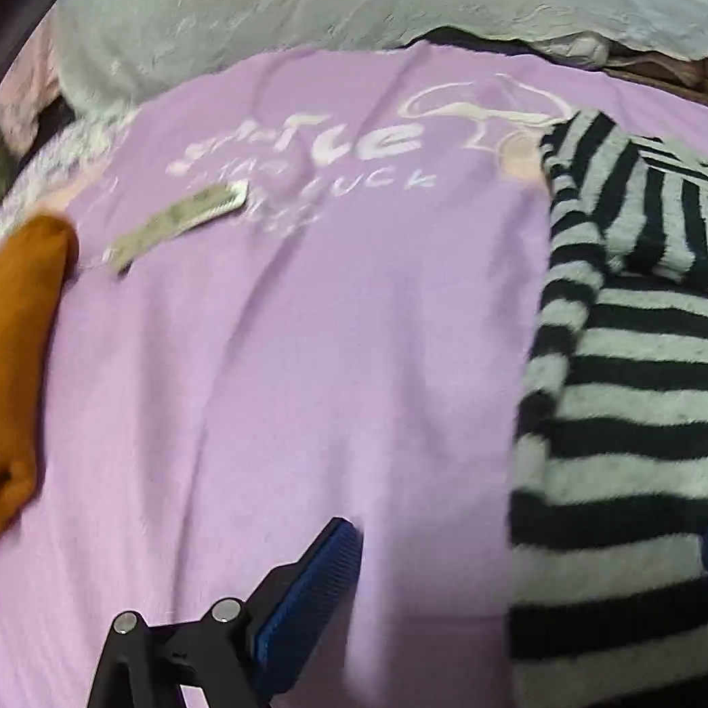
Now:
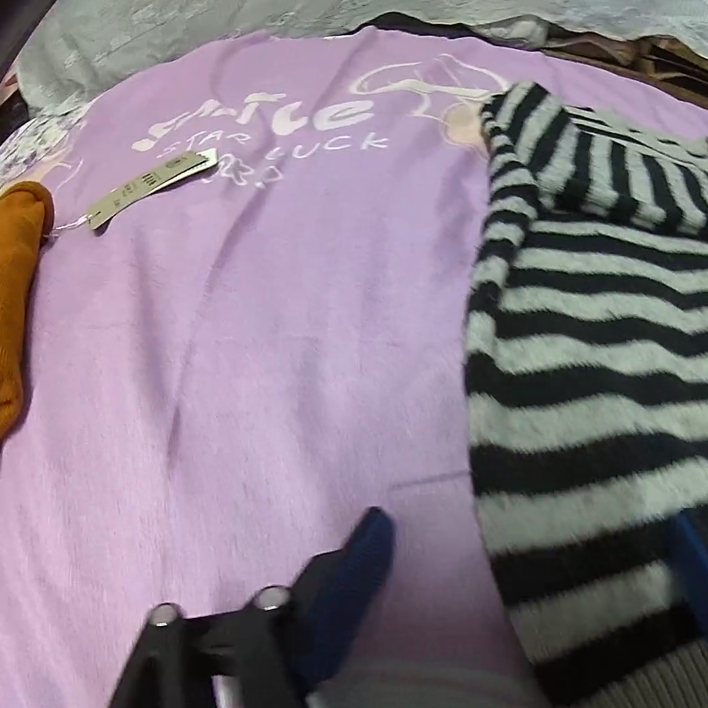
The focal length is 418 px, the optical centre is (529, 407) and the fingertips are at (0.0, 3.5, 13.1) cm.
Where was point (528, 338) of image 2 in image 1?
[586, 456]
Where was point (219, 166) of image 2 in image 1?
[248, 204]
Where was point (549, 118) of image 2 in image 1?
[616, 154]
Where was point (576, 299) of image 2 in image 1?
[644, 398]
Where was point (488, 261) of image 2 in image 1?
[544, 358]
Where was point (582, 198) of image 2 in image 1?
[655, 262]
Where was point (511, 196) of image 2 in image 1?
[574, 260]
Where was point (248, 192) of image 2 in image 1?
[278, 238]
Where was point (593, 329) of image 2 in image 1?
[659, 438]
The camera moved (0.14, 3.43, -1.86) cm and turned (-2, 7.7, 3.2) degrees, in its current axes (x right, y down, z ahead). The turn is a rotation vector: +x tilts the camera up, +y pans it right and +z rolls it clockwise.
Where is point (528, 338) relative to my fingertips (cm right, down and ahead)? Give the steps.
Match in image 1: (586, 456)
Lens distortion: small
Corrected for the turn = (586, 456) rotated by (2, -7.7, -3.2) degrees = (532, 439)
Disparity in y = 439 - 338 = 101 px
Pixels from centre = 439 - 407 = 32 px
Depth = (focal length · move down - pixels from centre · move ahead) / disparity = (418 · 3.43 - 32 · (-1.86)) / 101 = (1433.74 - (-59.52)) / 101 = 1493.26 / 101 = 14.8 cm
Right of the camera = (x - centre x) · depth / focal length = (528 - 529) · 14.8 / 418 = 0.0 cm
Down from the camera = (y - centre y) · depth / focal length = (338 - 407) · 14.8 / 418 = -2.4 cm
From the fingertips = (right, down, depth) - fingertips = (0.0, -2.4, 14.8) - (0.0, 3.5, 13.1) = (0.0, -5.9, 1.7) cm
Between the fingers? no
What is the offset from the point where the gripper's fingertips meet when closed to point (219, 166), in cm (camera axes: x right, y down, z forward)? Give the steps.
Match in image 1: (248, 204)
Lens distortion: too large to triangulate
Depth ≈ 16.1 cm
Right of the camera ≈ -18.1 cm
Down from the camera ≈ -14.1 cm
From the fingertips = (right, down, depth) - fingertips = (-18.1, -14.1, 16.1) - (0.0, 3.5, 13.1) = (-18.1, -17.6, 3.0) cm
Between the fingers? no
